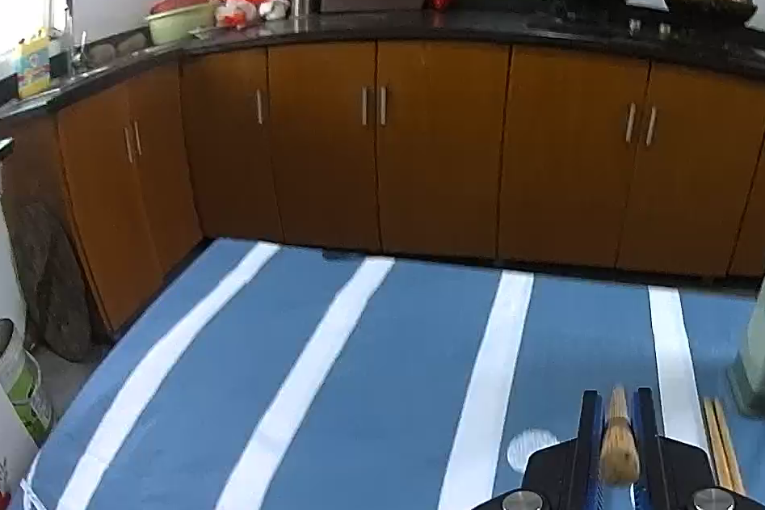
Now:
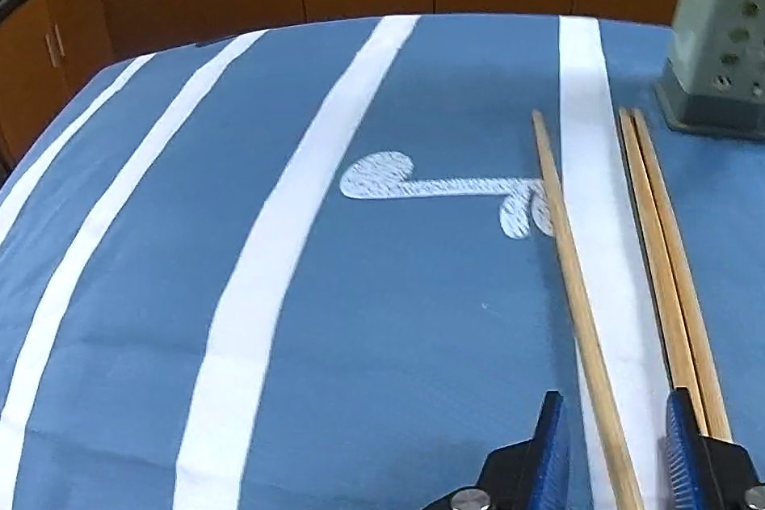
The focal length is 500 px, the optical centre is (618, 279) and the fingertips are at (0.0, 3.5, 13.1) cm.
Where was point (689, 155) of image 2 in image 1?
[754, 438]
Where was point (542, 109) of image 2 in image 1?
[647, 389]
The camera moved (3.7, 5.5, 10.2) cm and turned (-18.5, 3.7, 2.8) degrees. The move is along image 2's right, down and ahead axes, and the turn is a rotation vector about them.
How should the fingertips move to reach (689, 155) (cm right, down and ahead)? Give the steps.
Same point in image 1: (754, 438)
Lens distortion: too large to triangulate
Depth: about 23.6 cm
Right of the camera: about 3.5 cm
Down from the camera: about -6.0 cm
Offset = (right, down, depth) - fingertips = (3.5, -6.0, 23.6) - (0.0, 3.5, 13.1) = (3.5, -9.5, 10.5) cm
Between the fingers? no
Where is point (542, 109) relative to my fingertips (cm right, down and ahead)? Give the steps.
Same point in image 1: (647, 389)
Lens distortion: too large to triangulate
Depth: about 24.2 cm
Right of the camera: about -3.9 cm
Down from the camera: about -8.7 cm
Offset = (right, down, depth) - fingertips = (-3.9, -8.7, 24.2) - (0.0, 3.5, 13.1) = (-3.9, -12.2, 11.1) cm
Between the fingers? no
